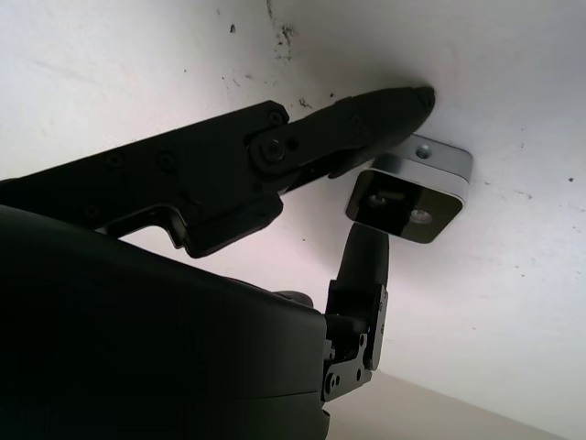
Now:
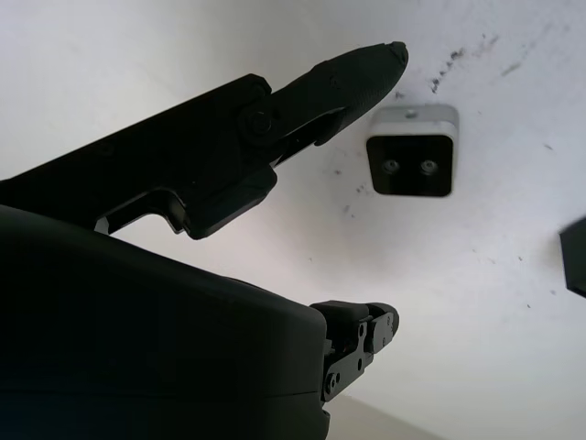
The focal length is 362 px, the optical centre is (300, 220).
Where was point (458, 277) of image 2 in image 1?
[487, 231]
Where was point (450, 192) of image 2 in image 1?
moved
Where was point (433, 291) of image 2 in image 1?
[465, 257]
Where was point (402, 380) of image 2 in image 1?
[499, 376]
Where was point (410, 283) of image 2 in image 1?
[430, 252]
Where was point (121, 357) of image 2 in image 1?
on the gripper
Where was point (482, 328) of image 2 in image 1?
[567, 302]
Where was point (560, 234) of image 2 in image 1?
out of view
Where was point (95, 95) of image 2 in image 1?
[26, 111]
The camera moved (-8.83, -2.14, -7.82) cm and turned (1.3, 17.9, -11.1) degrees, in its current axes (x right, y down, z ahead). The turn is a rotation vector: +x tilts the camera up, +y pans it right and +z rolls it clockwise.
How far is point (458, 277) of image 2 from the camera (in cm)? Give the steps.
In image 1: (487, 231)
Lens distortion: small
Without the rotation = (487, 231) rotated by (-1.3, -17.9, 11.1) degrees = (355, 260)
Shift in x = 355 - 458 = -103 px
Pixels from centre = 355 - 300 = 55 px
Depth = (focal length * move right - pixels from centre * move ahead) / shift = (362 * (-8.83) - 55 * (-7.82)) / (-103) = (-3196.46 - (-430.1)) / (-103) = -2766.36 / (-103) = 26.9 cm
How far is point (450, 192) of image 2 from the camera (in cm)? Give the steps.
In image 1: it moved, so can't triangulate
Depth by eye ~ 18.8 cm
